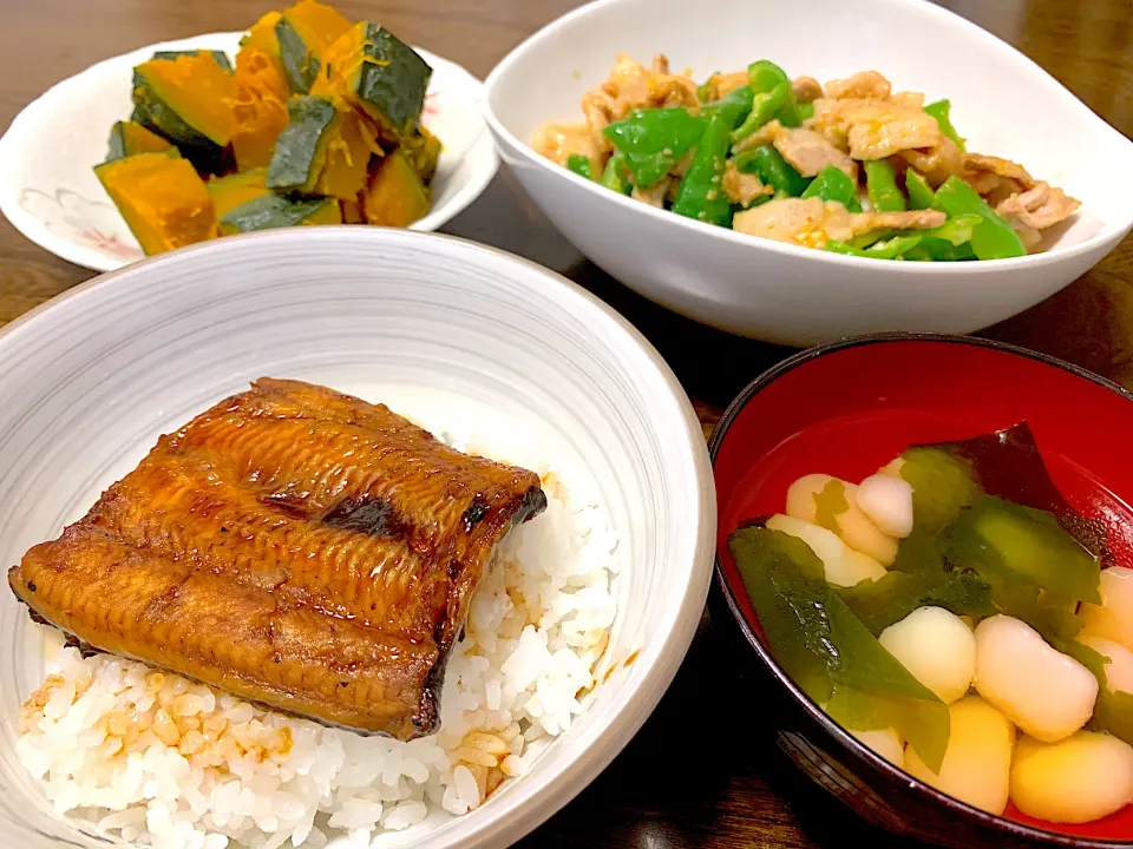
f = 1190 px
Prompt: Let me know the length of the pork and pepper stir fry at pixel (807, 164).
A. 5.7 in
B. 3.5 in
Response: A.

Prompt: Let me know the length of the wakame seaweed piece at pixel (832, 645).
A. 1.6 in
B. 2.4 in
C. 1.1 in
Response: B.

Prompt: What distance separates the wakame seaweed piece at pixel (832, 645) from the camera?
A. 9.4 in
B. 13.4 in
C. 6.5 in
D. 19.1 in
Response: A.

